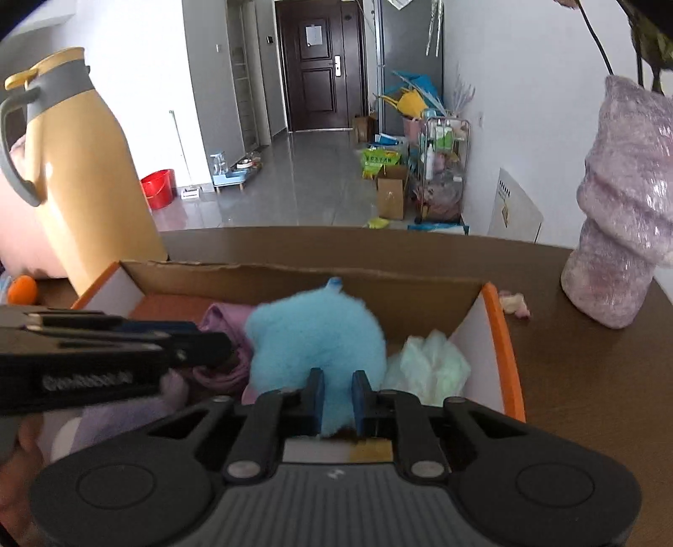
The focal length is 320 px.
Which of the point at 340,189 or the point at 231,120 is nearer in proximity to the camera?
the point at 340,189

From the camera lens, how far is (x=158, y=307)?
0.251 metres

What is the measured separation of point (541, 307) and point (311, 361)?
0.825 ft

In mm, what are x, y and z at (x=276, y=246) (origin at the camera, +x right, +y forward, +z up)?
(-72, 361, 66)

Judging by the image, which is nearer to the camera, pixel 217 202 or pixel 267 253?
pixel 267 253

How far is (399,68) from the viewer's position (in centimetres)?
204.8

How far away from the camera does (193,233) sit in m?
0.408

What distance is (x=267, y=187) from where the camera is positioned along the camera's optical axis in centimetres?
253.5

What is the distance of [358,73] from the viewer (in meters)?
3.341

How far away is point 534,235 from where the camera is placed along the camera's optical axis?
0.802m

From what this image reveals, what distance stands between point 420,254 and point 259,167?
9.856ft

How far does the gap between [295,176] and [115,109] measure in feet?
6.306

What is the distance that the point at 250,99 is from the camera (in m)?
3.026

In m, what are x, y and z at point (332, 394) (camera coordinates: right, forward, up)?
(-0.002, 0.143, -0.043)

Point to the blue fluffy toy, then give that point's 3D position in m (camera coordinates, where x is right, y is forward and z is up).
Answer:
[316,336], at (-0.011, 0.158, -0.018)

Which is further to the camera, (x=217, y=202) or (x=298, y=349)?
(x=217, y=202)

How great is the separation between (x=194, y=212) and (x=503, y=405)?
8.717 feet

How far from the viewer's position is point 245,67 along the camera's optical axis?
2.719 m
